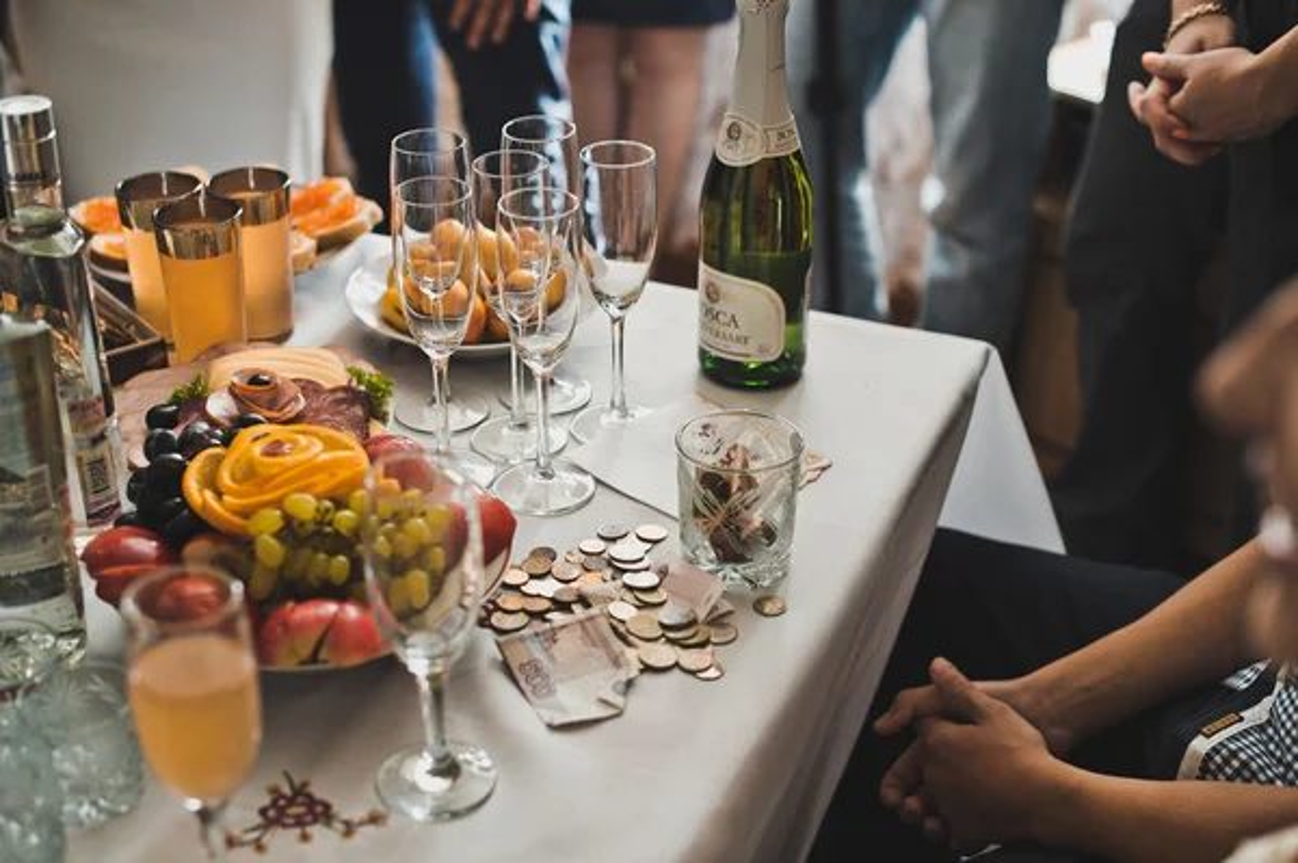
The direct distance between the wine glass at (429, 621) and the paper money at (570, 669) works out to 0.18m.
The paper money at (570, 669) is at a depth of 1.27m.
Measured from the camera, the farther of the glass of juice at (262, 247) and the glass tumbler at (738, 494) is the glass of juice.
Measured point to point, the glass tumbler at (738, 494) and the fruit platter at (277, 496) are 0.28m apart.
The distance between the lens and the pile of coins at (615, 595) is 1.33m.
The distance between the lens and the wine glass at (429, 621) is 1.10m.
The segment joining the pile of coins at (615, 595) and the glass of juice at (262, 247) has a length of 0.44m.
